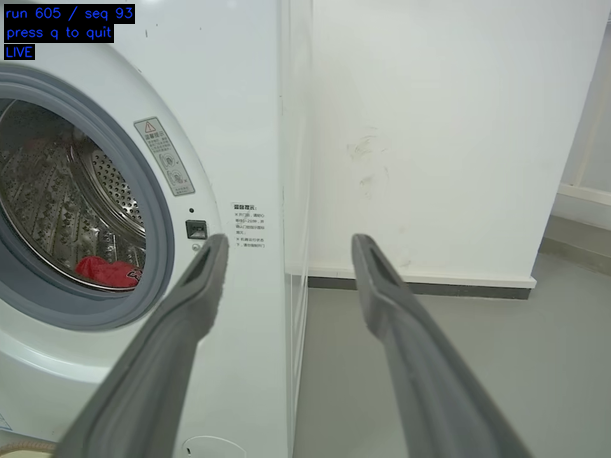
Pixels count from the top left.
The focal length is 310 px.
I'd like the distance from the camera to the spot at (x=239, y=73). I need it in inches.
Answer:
10.0
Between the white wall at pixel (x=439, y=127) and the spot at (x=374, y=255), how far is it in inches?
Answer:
33.2
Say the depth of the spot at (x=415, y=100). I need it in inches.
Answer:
31.9
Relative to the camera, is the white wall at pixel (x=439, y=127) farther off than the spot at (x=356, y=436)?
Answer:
yep
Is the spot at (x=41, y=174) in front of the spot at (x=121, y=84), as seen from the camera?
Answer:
nope
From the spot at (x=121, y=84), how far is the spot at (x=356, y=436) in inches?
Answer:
27.2
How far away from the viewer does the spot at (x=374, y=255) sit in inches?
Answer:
4.0
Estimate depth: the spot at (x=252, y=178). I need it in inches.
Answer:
11.4
